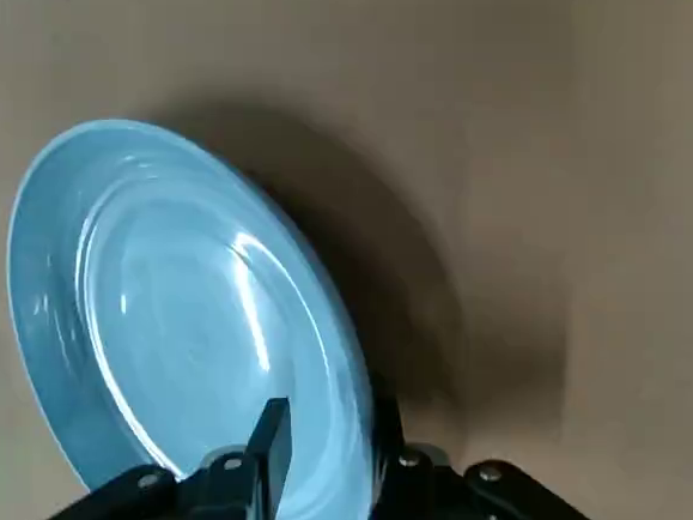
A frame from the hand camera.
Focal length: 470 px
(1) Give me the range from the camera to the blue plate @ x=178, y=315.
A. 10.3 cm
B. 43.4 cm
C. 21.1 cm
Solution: C. 21.1 cm
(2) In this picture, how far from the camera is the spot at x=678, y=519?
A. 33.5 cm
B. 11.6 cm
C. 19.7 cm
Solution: B. 11.6 cm
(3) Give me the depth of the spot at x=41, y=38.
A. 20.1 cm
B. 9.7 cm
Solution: A. 20.1 cm
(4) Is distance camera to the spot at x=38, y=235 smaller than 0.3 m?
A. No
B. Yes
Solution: B. Yes
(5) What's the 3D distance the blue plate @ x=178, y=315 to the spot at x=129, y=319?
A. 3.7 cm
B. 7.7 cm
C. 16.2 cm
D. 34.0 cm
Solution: A. 3.7 cm
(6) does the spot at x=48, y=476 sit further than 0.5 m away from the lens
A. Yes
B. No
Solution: B. No
